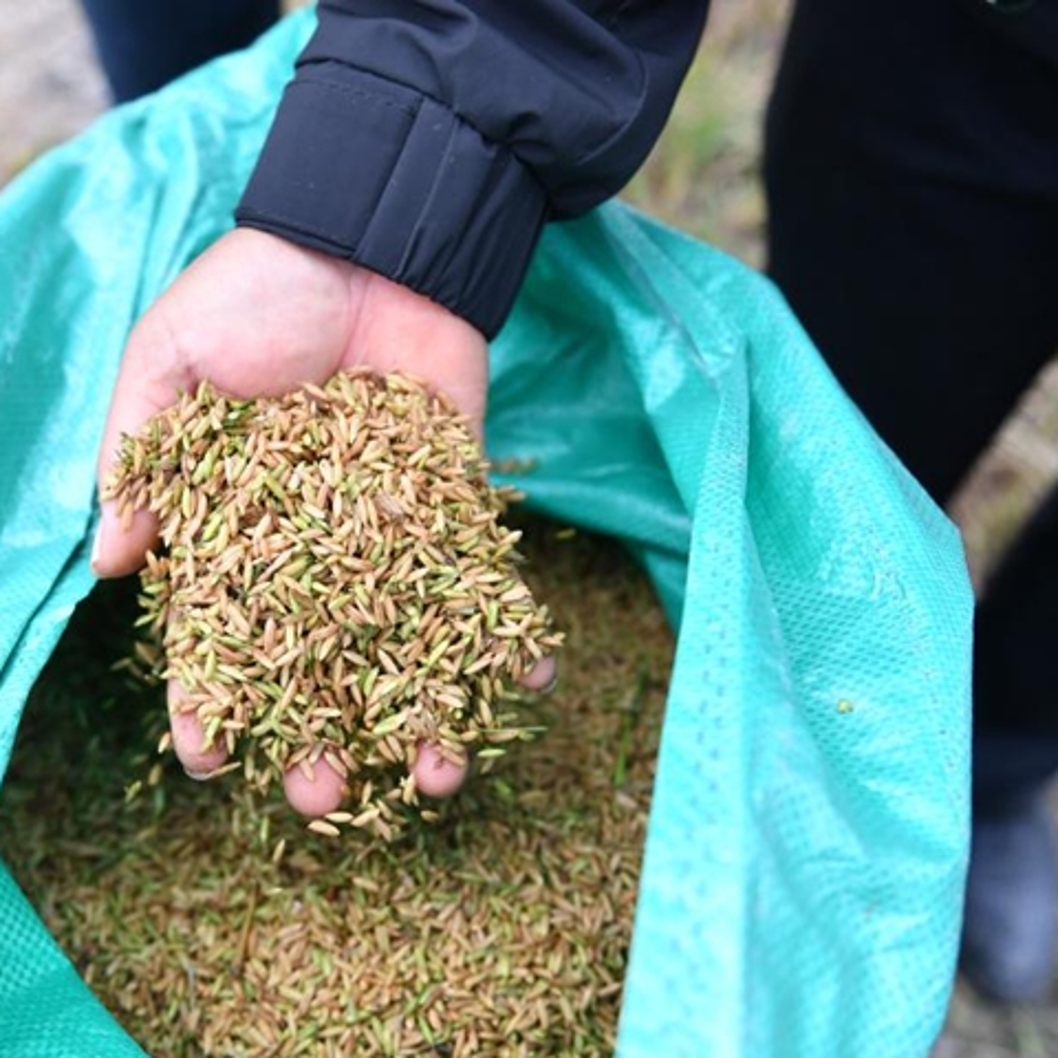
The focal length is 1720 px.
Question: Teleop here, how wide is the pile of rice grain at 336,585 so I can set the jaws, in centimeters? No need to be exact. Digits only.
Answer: 12

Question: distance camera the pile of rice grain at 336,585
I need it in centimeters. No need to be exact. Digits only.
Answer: 49

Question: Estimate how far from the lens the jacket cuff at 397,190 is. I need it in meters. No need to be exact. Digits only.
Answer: 0.49

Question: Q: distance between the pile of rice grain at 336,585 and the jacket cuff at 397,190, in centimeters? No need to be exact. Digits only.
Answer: 11

